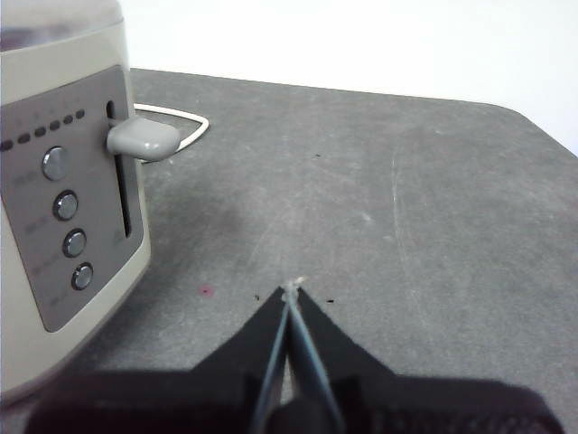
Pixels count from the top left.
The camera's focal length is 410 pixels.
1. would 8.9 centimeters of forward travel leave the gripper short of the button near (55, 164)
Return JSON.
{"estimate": false}
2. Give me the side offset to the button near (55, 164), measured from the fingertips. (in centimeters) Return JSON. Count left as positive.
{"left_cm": 9.9}
